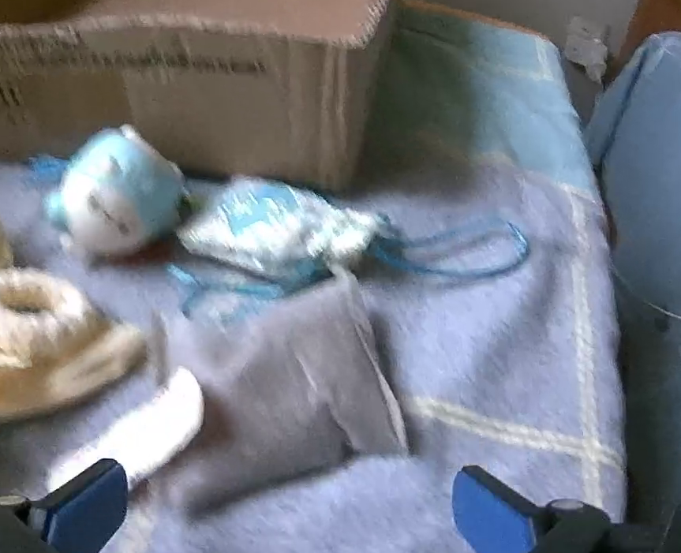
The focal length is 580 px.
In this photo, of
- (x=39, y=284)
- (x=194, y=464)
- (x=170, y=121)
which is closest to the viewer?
(x=194, y=464)

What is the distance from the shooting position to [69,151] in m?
0.259

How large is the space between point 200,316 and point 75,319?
4.8 cm

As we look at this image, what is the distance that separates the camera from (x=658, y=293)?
2.331ft

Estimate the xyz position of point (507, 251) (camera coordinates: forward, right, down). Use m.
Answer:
(0.249, 0.073, -0.012)

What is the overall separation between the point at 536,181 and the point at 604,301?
0.248 ft

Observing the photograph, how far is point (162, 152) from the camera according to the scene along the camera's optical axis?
0.253m

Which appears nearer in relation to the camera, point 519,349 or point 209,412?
point 209,412

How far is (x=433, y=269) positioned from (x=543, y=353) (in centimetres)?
5.6

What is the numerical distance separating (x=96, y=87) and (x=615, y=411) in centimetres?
25.2

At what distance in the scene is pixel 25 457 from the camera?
0.170 m

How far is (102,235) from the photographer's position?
21.3 cm

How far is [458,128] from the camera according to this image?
31.3 centimetres

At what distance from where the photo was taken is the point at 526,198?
0.913ft

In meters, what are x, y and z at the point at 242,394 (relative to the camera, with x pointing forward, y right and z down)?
(0.177, -0.030, 0.036)

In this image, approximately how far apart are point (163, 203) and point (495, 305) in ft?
0.445

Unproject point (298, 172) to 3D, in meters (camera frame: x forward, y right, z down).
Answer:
(0.250, -0.018, -0.045)

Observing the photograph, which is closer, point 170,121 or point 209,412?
point 209,412

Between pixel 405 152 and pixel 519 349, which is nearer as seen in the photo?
pixel 519 349

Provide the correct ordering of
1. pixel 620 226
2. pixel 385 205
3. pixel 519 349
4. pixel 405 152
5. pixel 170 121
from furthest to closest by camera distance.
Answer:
pixel 620 226
pixel 405 152
pixel 385 205
pixel 170 121
pixel 519 349

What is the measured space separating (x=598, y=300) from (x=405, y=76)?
0.177 meters

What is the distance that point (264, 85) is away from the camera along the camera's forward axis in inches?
8.67

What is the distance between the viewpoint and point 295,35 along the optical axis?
0.667ft
